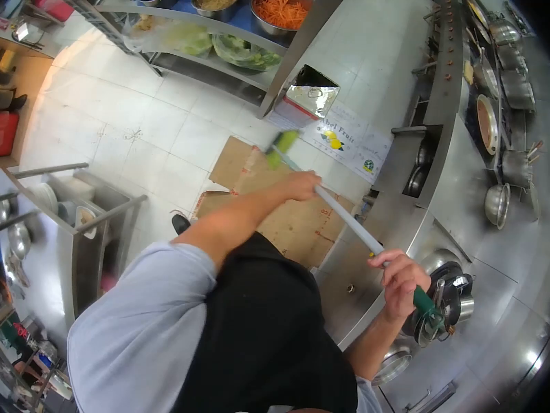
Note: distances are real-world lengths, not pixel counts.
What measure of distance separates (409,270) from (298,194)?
1.168ft

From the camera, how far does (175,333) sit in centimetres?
14.4

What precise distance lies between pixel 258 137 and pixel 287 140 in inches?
7.83

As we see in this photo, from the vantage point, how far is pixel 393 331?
30.4 centimetres

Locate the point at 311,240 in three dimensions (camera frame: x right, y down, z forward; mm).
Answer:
(282, 259, 1614)

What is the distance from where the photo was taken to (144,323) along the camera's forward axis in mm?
136

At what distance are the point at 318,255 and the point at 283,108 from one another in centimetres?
114.7

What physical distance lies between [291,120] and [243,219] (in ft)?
3.711

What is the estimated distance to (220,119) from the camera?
4.275 ft

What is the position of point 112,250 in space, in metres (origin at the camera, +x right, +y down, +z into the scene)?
(-1.000, 0.277, 1.011)

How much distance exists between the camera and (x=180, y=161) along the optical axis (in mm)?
1296

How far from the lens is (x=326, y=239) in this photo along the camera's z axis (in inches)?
64.03

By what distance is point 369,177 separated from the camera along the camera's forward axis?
155.8cm

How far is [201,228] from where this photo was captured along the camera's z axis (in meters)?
0.345

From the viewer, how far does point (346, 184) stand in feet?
5.011

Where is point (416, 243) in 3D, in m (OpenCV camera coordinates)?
(0.646, 0.163, 0.794)
